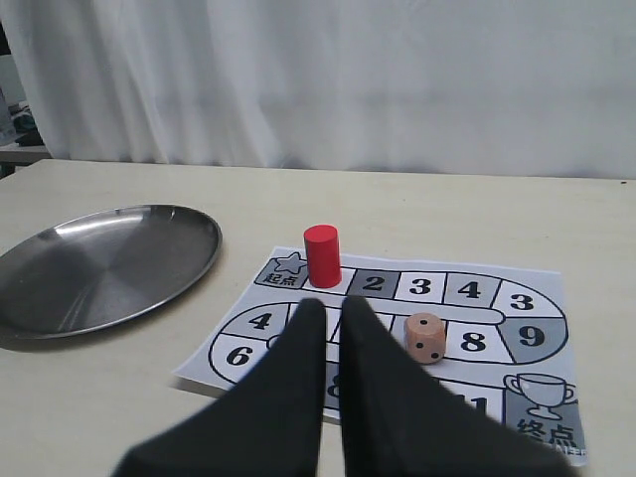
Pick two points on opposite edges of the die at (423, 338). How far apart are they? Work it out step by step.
True span ≈ 3.3 cm
Edges: (403, 338), (445, 338)
Apparent span = 445 − 403 = 42 px
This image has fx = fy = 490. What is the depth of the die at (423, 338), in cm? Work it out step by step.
Distance from the camera = focal length × true span / apparent span = 490 × 3.3 / 42 = 38.5 cm
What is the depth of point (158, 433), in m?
0.356
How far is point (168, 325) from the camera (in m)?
0.462
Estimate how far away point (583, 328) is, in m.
0.408
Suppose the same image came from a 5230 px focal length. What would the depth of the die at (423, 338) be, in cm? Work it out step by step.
Distance from the camera = focal length × true span / apparent span = 5230 × 3.3 / 42 = 410.9 cm
